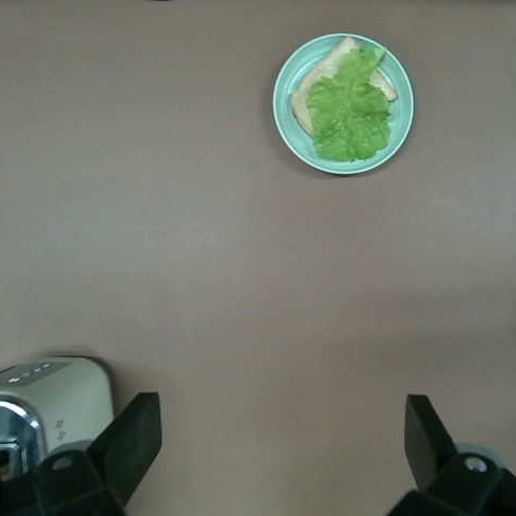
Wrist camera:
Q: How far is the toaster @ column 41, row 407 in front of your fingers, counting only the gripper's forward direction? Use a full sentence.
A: Moving straight along its axis, the tool tip reaches the level of the toaster @ column 41, row 407 after 268 millimeters.
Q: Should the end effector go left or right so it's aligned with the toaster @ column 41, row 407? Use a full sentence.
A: To center on the toaster @ column 41, row 407, the arm must translate left.
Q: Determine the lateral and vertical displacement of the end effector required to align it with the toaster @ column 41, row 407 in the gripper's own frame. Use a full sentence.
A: The alignment correction needed for the toaster @ column 41, row 407 in gripper coordinates is 277 millimeters to the left and 118 millimeters down.
